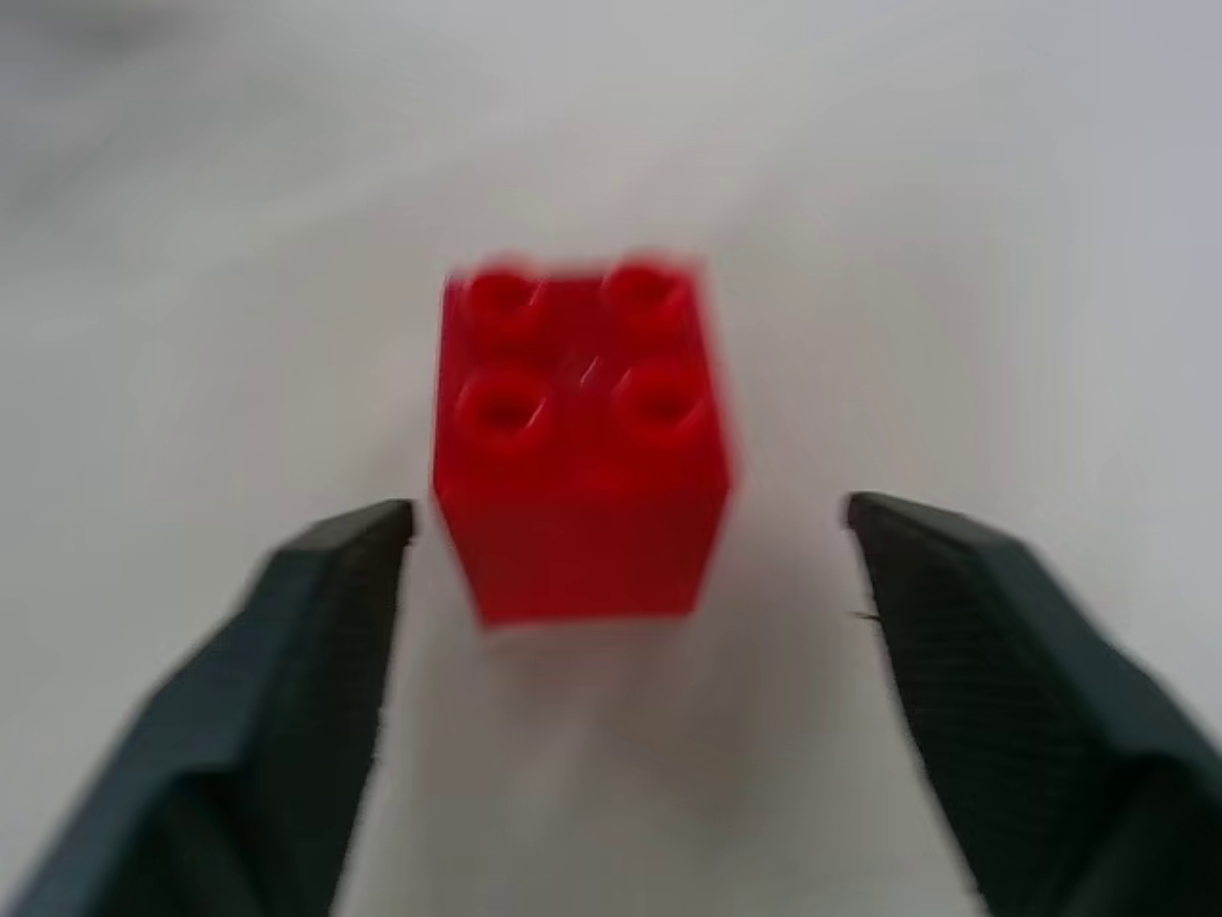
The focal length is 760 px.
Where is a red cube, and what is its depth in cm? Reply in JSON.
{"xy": [581, 449], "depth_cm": 9.3}
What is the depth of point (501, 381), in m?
0.09
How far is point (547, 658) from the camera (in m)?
0.11
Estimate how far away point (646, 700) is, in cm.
11.0
